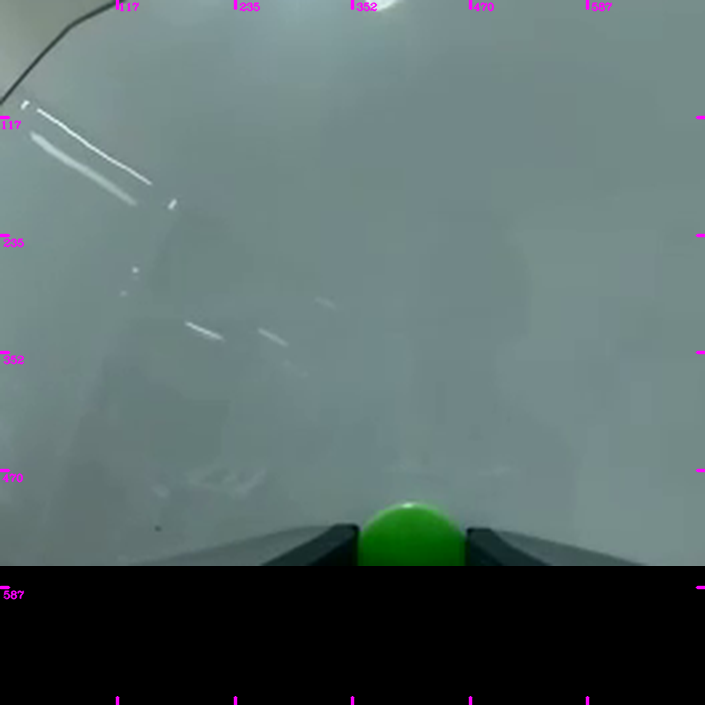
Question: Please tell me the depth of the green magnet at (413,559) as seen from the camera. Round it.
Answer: 9 centimeters

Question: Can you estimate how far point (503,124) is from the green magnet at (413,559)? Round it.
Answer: 17 centimeters

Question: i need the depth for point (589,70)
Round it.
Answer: 16 centimeters

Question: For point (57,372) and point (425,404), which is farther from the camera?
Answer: point (57,372)

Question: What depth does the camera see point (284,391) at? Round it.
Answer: 13 centimeters

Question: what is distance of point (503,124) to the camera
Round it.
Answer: 16 centimeters

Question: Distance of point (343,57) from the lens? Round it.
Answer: 22 centimeters

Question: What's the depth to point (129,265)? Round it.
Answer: 19 centimeters

